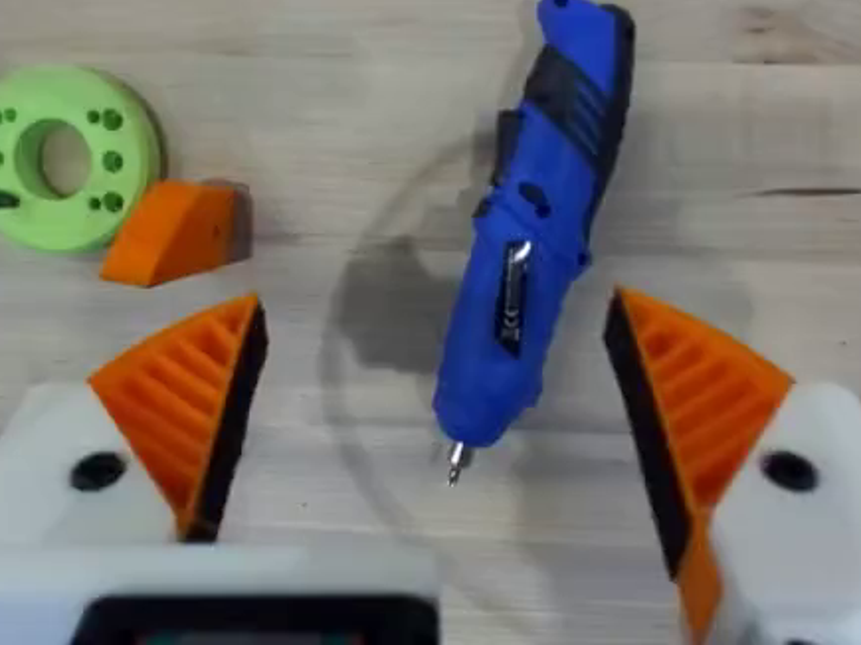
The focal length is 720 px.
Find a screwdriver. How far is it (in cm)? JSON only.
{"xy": [531, 230], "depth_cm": 31.0}
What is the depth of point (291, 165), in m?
0.353
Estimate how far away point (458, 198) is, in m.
0.351
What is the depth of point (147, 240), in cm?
28.2
